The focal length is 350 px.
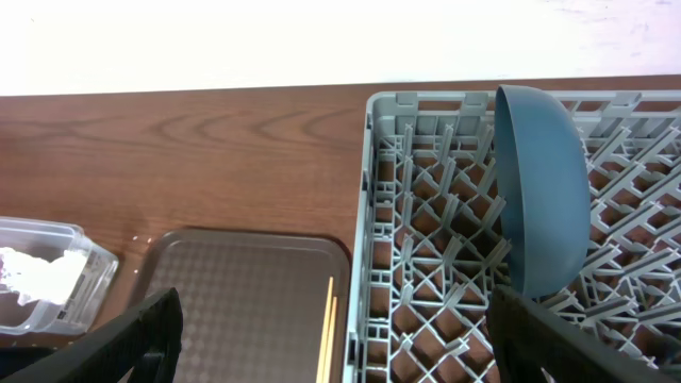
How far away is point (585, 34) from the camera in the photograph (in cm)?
52.5

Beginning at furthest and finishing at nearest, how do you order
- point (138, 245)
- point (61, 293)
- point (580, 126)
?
point (138, 245)
point (580, 126)
point (61, 293)

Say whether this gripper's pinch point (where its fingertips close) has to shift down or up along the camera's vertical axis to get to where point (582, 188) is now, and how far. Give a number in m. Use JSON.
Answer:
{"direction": "up", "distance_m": 0.035}

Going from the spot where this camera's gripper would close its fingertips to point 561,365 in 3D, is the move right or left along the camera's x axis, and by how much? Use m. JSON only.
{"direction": "right", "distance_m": 0.040}

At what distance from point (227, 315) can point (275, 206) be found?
16.8cm

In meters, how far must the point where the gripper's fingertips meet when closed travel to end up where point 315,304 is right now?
0.371

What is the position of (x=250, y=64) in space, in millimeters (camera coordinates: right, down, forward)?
(-158, -228, 628)

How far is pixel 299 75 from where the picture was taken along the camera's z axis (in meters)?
0.641

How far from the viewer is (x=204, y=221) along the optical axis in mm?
532

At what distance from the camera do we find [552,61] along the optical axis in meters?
0.570

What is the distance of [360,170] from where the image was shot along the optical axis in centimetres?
54.8

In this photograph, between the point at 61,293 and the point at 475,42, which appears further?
the point at 475,42

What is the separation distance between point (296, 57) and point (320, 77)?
0.188ft

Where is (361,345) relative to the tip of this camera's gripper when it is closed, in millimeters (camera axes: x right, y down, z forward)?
(28, 148, 310)

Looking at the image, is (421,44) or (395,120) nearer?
(395,120)

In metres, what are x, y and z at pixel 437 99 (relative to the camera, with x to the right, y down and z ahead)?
(0.141, -0.127, 0.484)

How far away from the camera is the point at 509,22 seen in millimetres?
518

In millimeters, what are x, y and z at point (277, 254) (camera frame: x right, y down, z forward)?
(-85, 92, 489)

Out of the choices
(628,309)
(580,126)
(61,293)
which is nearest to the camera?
(628,309)

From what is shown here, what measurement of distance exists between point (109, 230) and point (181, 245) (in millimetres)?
136

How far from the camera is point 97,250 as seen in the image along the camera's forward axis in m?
0.466

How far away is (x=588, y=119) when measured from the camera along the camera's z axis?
48.0cm

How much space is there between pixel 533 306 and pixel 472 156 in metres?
0.477

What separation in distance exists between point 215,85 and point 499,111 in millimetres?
536

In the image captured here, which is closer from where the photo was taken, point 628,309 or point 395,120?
point 628,309

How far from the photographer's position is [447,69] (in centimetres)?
60.2

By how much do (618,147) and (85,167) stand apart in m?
0.871
